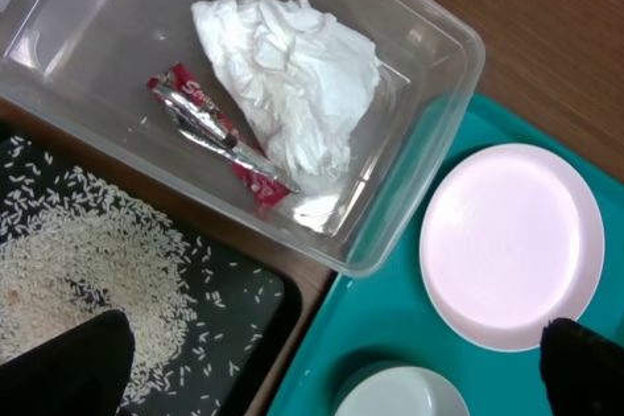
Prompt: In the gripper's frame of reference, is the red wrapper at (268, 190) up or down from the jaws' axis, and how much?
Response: Down 83 mm.

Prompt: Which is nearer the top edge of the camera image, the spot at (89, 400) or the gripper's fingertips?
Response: The gripper's fingertips.

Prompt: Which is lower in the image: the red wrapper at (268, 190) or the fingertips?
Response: The fingertips.

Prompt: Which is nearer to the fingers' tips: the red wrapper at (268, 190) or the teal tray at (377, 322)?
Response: The red wrapper.

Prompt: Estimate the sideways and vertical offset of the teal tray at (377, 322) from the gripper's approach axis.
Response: Right 34 mm and down 204 mm.

